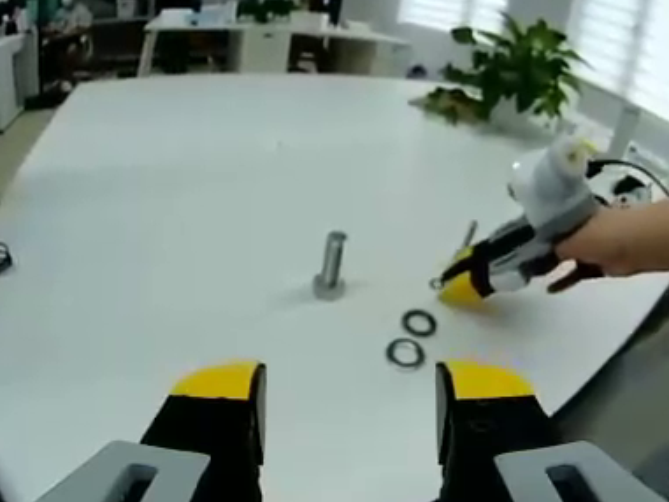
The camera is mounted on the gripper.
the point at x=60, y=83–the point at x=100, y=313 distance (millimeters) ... 4606
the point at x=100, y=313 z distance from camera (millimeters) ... 304
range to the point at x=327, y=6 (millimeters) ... 3383
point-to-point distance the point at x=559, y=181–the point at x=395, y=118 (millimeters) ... 703
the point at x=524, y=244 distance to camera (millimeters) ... 319
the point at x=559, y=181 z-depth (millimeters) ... 257
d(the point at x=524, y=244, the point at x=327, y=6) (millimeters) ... 4035
